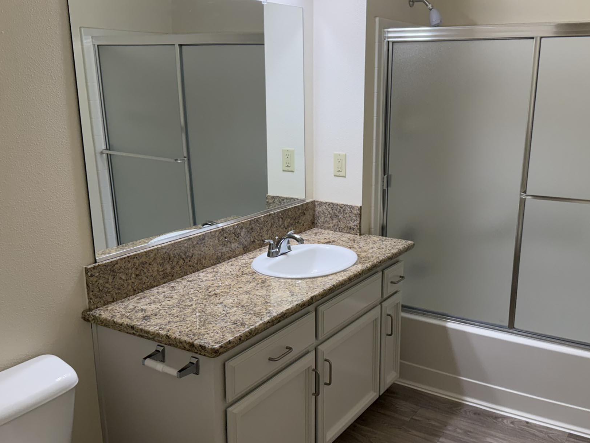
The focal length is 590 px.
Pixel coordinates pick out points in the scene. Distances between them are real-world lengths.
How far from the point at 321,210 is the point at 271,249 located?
1.86 feet

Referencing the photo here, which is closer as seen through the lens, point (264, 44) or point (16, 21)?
point (16, 21)

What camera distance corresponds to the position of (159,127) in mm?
2121

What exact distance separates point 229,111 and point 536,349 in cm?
175

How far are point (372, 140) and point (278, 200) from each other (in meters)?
0.57

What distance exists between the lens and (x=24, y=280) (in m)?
1.78

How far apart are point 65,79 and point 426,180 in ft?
5.61

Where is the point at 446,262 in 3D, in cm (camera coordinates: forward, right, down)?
(290, 76, 20)

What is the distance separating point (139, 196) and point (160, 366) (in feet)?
1.98

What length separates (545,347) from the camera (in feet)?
8.68

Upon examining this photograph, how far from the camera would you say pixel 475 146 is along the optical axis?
2732mm

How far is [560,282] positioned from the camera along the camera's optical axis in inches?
103

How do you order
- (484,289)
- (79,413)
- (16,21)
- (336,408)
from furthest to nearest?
1. (484,289)
2. (336,408)
3. (79,413)
4. (16,21)

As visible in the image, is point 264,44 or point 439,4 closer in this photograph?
point 264,44

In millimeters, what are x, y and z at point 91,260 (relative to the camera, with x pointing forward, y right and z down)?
(1962, -650, 128)

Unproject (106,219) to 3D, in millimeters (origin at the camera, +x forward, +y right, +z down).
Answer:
(1984, -608, -6)

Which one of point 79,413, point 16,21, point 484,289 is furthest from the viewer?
point 484,289

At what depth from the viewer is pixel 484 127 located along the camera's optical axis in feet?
8.82

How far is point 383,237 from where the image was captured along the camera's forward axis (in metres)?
2.87

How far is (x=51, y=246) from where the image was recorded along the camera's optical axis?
1.84 meters

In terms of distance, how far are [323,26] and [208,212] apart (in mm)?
1083

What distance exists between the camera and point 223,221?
2448 mm

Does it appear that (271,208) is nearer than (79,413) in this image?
No
